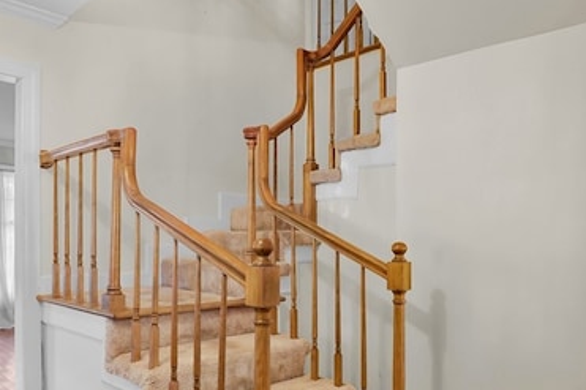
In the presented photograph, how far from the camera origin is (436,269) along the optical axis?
242cm

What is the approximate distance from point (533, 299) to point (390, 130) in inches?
45.8

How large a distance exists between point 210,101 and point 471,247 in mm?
2501

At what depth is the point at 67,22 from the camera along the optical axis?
3.15m

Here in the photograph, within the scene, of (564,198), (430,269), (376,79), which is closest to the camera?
(564,198)

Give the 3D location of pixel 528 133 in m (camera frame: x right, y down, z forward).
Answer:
(1.04, -0.26, 2.19)

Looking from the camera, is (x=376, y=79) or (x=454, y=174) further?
(x=376, y=79)

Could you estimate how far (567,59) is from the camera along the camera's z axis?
82.8 inches

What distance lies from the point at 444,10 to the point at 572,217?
1.06m

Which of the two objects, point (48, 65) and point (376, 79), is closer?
point (48, 65)

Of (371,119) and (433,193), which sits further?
(371,119)

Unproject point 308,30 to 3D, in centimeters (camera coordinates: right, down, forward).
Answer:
(15, -156, 489)

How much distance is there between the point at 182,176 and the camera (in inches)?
148

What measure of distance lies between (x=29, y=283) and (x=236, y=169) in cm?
184

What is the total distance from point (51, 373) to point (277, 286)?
1943 mm

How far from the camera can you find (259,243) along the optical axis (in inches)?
60.4

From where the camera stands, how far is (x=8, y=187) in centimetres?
668

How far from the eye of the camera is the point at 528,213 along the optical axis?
84.9 inches

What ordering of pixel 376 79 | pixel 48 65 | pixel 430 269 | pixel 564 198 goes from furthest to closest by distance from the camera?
1. pixel 376 79
2. pixel 48 65
3. pixel 430 269
4. pixel 564 198

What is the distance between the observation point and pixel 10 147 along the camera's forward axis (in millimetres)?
6899

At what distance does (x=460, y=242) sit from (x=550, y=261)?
16.1 inches

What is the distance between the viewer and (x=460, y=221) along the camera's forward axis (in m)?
2.36

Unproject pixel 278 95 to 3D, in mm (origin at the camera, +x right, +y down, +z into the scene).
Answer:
(-132, -902, 4632)
